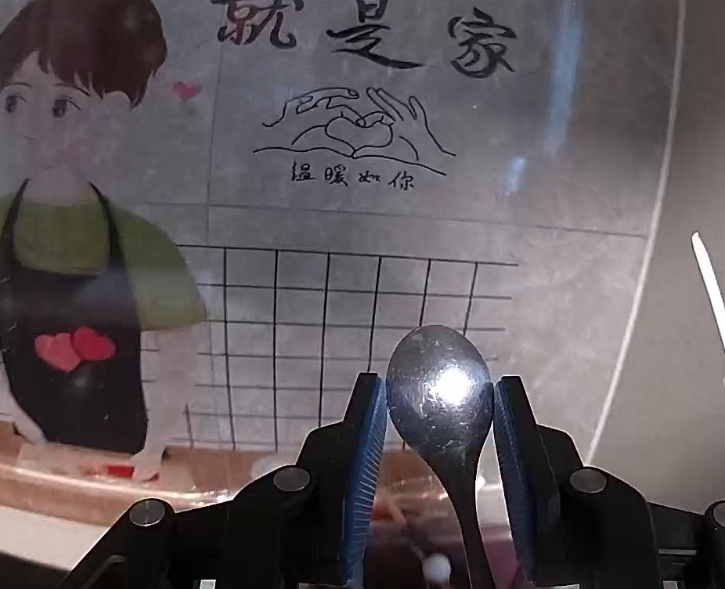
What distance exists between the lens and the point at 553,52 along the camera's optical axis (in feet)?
1.102

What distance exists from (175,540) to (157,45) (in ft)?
1.117

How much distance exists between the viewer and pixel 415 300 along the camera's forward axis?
399 mm

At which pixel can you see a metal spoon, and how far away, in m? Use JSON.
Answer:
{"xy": [438, 398], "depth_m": 0.132}

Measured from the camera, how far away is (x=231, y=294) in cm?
37.6

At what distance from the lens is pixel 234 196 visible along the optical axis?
1.148ft

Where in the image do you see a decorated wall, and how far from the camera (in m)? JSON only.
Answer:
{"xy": [319, 45], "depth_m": 0.317}

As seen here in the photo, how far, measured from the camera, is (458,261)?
0.391 metres

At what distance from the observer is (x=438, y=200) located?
370 mm

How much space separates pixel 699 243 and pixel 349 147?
0.311 m

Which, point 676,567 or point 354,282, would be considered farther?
point 354,282

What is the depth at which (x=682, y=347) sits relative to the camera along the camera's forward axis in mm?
366

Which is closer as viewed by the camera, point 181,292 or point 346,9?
point 346,9

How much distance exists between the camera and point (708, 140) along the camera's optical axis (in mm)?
323

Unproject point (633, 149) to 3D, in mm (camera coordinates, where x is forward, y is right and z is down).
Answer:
(374, 245, -131)

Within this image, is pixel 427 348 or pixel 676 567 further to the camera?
pixel 427 348

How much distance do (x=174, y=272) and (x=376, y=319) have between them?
17.0cm

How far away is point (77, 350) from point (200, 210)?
0.177 meters

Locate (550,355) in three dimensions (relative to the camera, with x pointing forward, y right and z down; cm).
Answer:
(43.9, 17.9, 6.1)
